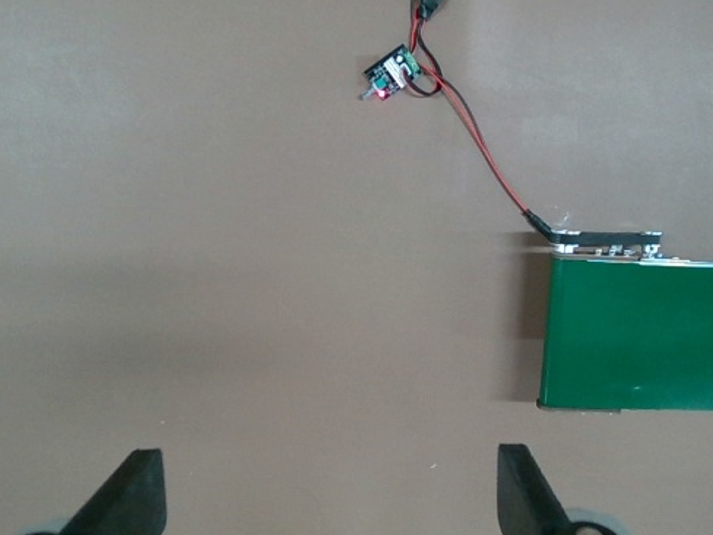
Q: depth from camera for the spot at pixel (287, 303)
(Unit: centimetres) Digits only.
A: 61.2
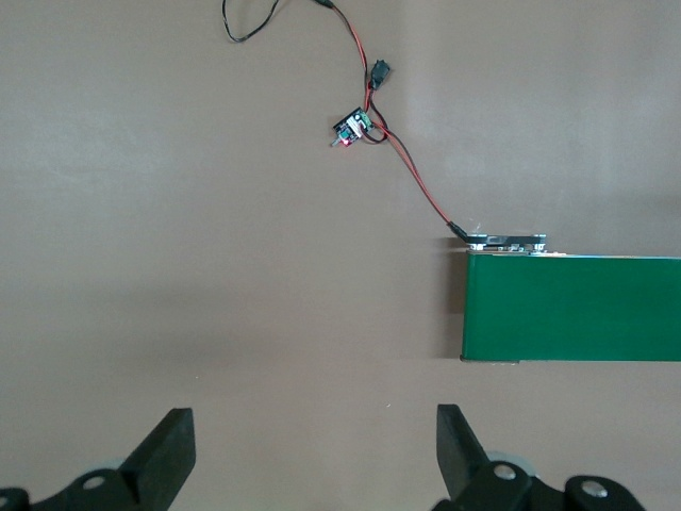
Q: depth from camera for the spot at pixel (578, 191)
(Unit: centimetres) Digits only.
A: 62.0
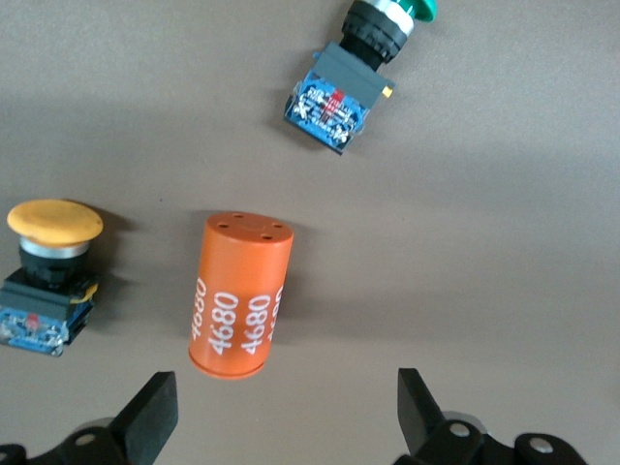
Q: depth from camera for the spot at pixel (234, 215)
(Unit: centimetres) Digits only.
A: 20.5
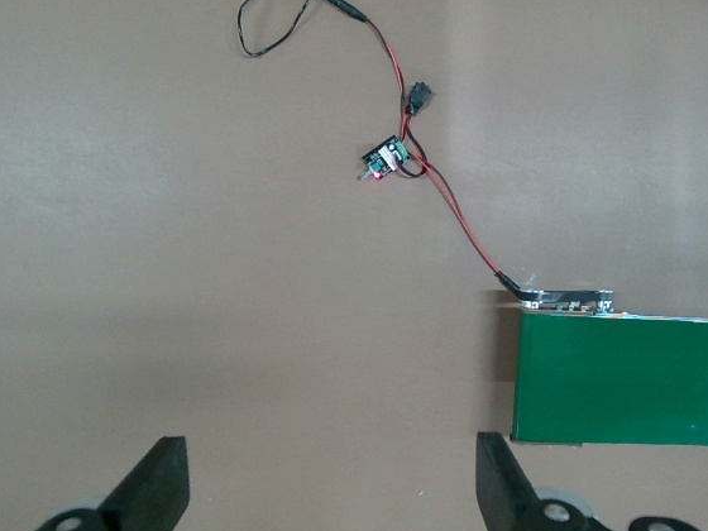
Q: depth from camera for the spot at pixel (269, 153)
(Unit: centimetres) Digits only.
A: 60.2
